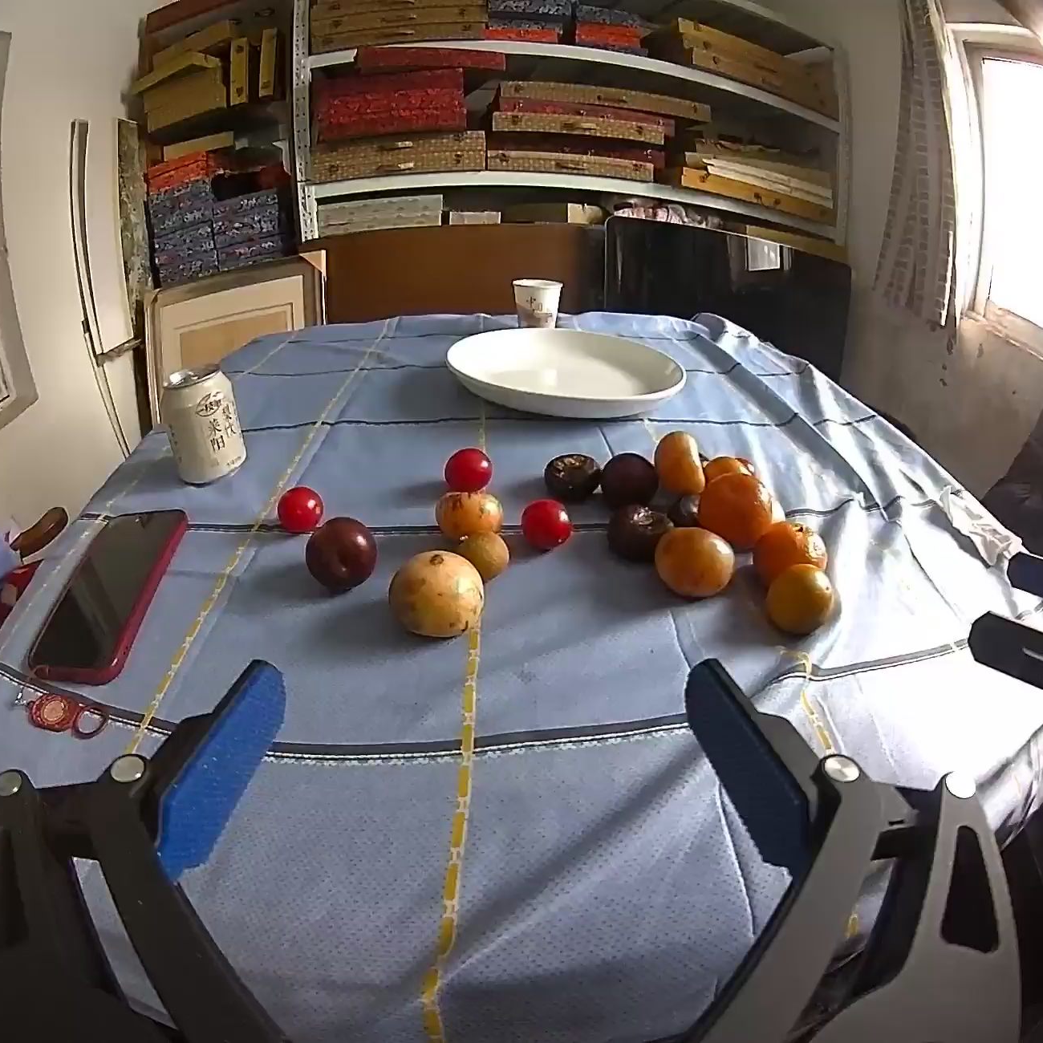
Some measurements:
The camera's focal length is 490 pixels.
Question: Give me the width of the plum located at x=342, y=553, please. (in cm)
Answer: 3.9 cm

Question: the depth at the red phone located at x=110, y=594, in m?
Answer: 0.247 m

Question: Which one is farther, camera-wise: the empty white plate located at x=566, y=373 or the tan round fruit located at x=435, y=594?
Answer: the empty white plate

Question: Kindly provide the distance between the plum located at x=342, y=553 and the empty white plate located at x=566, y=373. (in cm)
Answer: 39.0 cm

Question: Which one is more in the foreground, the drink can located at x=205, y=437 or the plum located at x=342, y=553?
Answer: the plum

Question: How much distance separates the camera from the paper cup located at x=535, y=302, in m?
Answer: 0.653 m

